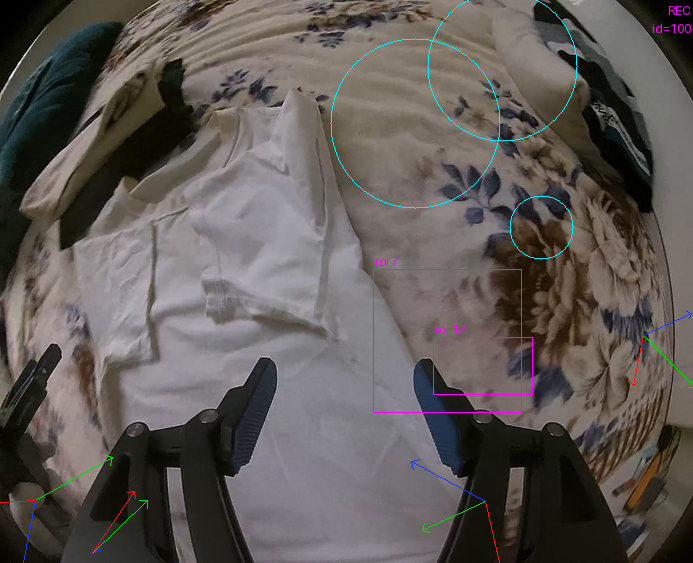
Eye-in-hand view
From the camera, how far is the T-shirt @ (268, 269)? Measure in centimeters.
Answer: 24.1 cm
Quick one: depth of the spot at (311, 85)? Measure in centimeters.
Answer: 23.7 cm
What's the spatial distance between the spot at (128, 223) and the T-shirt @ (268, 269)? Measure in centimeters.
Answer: 23.6 cm
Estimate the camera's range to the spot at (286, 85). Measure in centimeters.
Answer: 24.1 cm
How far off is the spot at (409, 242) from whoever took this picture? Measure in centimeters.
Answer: 22.3 cm
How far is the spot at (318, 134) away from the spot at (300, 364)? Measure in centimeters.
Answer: 21.7 cm
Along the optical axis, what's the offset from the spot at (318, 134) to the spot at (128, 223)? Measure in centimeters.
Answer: 4.4 cm
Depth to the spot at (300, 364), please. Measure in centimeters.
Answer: 23.3 cm
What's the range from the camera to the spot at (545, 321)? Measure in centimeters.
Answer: 20.1 cm
